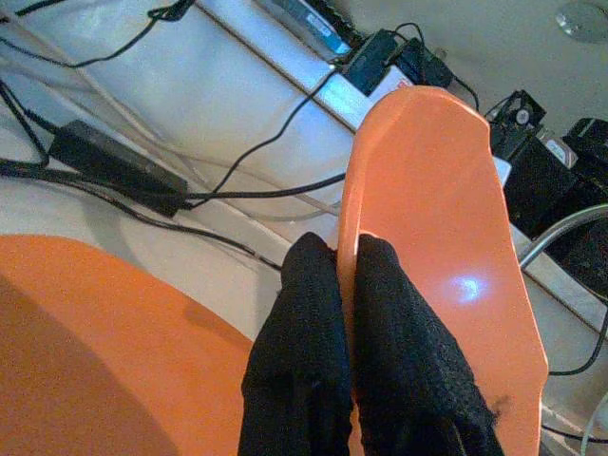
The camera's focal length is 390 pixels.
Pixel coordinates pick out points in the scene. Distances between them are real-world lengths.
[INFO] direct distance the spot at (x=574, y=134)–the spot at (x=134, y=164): 75.5 cm
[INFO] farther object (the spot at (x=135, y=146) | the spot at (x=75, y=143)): The spot at (x=135, y=146)
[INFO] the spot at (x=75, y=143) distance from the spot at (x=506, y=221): 37.0 cm
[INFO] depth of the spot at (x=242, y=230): 47.6 cm
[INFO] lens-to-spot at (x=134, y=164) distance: 39.1 cm
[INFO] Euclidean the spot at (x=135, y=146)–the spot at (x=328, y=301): 41.6 cm
